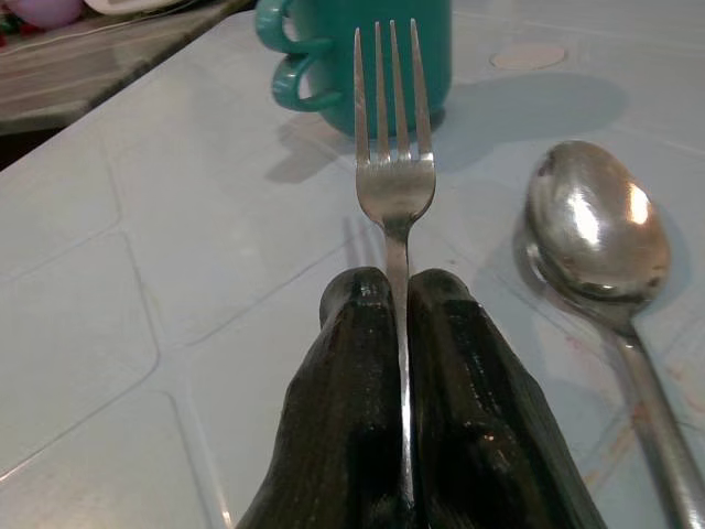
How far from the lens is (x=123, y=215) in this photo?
0.226 metres

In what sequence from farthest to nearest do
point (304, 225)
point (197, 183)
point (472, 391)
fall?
point (197, 183)
point (304, 225)
point (472, 391)

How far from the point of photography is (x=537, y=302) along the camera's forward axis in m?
0.135

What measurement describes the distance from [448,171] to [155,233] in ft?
0.448

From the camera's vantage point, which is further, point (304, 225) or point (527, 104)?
point (527, 104)

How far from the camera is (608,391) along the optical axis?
0.110m

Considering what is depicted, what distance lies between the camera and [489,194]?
0.600 feet

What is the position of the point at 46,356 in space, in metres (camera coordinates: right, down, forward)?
(-0.106, 0.035, 0.156)

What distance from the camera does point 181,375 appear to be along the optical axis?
139 millimetres

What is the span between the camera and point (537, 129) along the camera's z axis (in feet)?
0.714

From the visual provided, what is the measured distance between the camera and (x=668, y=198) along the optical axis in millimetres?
162

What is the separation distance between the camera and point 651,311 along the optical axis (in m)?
0.127

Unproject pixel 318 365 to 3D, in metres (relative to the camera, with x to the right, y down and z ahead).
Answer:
(-0.005, 0.017, 0.069)

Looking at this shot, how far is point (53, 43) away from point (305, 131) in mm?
688

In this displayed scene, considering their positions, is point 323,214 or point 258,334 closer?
point 258,334

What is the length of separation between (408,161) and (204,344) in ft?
0.287

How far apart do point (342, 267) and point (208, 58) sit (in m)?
0.387

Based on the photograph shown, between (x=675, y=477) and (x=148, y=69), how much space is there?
0.567 metres

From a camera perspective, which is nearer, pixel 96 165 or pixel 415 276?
pixel 415 276

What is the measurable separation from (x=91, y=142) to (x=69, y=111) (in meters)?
0.138

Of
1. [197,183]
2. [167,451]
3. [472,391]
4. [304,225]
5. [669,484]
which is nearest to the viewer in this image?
[472,391]

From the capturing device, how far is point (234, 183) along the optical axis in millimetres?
231

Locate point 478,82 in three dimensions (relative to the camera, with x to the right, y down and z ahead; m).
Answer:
(0.078, -0.107, 0.276)
